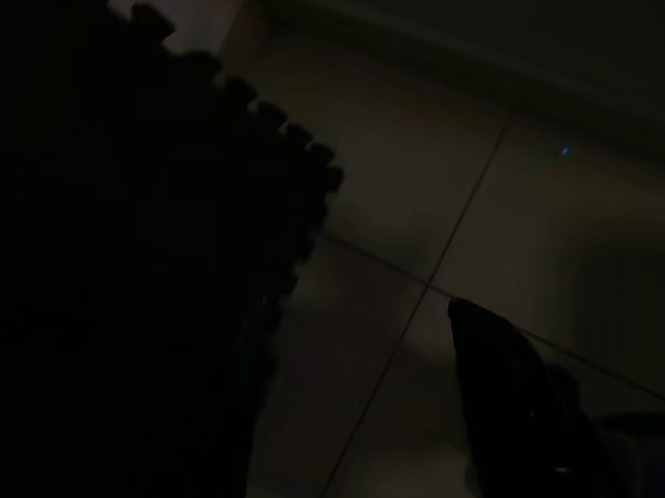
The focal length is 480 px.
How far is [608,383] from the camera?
0.582 metres

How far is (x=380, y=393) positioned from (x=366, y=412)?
3.2cm

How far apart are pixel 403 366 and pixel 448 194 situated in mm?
239

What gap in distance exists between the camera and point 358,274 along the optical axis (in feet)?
2.157

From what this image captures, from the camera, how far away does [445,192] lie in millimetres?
655

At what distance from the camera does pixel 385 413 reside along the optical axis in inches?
24.80

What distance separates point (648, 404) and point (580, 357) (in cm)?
9.1

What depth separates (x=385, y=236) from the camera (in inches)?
25.92

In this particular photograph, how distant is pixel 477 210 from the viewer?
645mm

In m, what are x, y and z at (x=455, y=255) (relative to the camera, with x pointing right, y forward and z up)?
(0.164, 0.639, -0.009)

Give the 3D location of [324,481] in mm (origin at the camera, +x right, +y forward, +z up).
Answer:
(-11, 634, -313)

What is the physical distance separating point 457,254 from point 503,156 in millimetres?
148

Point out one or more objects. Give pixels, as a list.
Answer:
- dark foam mat [83, 268]

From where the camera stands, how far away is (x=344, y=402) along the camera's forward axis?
641 mm

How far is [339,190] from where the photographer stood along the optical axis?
68.4 centimetres
